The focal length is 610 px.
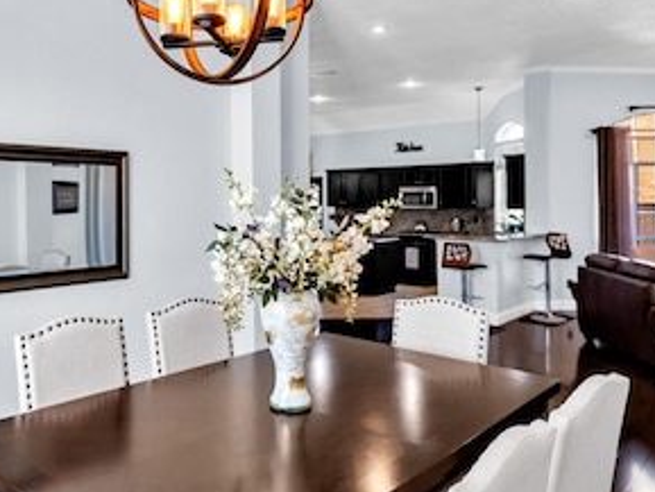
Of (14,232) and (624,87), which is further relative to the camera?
(624,87)

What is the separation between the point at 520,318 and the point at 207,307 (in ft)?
18.4

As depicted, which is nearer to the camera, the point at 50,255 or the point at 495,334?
the point at 50,255

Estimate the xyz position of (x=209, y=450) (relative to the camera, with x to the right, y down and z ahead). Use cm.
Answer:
(-31, 51, 158)

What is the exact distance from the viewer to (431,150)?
1047 cm

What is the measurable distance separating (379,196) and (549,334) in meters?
4.74

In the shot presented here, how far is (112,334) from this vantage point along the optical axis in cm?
226

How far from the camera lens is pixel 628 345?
17.4 feet

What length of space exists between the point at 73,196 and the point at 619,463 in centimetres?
314

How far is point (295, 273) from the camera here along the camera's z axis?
1.74 m

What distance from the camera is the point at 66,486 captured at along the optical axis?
1.37m

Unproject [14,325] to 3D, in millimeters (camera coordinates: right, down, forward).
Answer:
(-1460, 364, 2747)

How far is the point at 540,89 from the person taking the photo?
7.57 m

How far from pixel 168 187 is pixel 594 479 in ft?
8.24

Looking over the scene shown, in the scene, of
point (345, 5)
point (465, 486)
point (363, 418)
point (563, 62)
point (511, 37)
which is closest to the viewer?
point (465, 486)

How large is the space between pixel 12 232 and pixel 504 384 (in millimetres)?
2173

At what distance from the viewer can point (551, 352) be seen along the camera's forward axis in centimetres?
582

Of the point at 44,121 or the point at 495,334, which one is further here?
the point at 495,334

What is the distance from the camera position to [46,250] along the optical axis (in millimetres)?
2841

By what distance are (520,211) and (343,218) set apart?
8.29 metres

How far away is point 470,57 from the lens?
6896 mm

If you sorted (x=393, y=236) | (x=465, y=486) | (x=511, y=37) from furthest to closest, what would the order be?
(x=393, y=236) > (x=511, y=37) > (x=465, y=486)

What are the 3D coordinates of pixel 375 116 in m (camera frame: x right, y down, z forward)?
(0.80, -2.33, 10.89)
